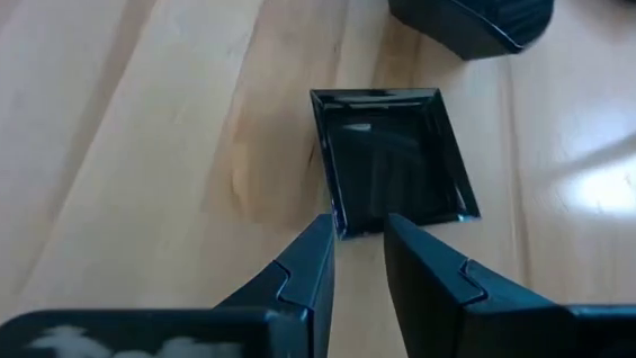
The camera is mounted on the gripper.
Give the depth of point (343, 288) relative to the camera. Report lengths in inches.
Depth: 6 inches.
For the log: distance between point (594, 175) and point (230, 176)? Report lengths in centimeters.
My estimate is 19 centimeters.
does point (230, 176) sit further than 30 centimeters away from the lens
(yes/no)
no
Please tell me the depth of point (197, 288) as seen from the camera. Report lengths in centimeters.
13 centimeters, roughly.
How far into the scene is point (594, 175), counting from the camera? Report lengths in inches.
That's 8 inches.
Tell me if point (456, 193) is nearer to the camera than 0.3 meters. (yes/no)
yes
